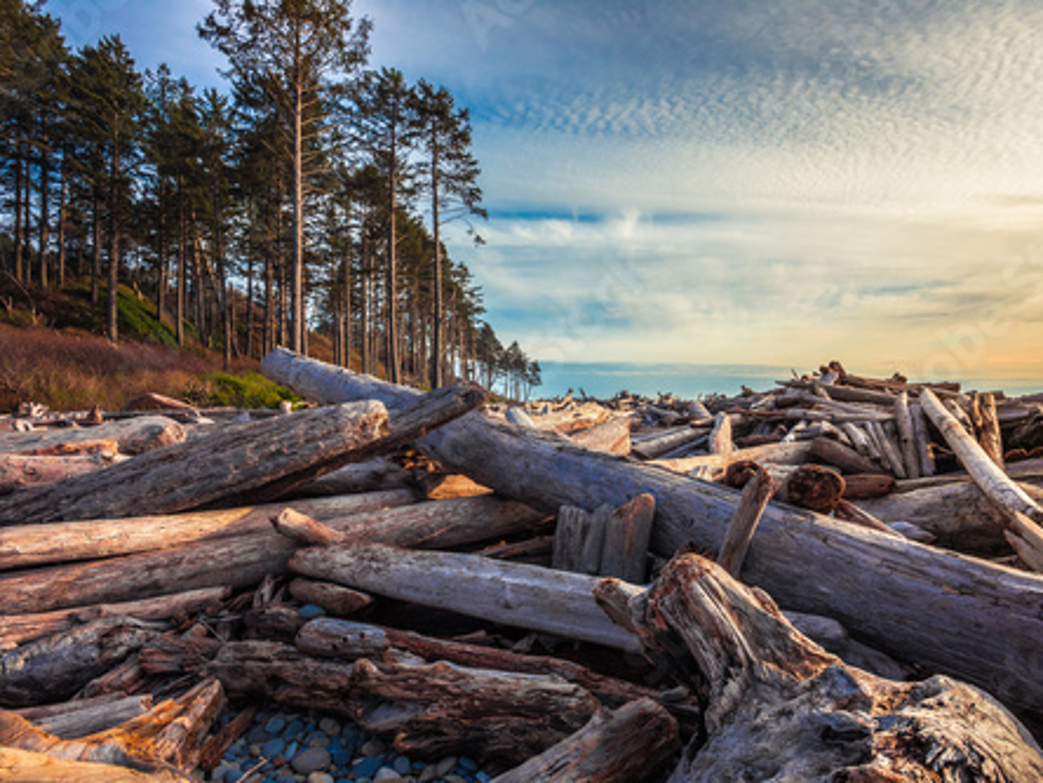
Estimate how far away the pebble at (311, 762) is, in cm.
260.0
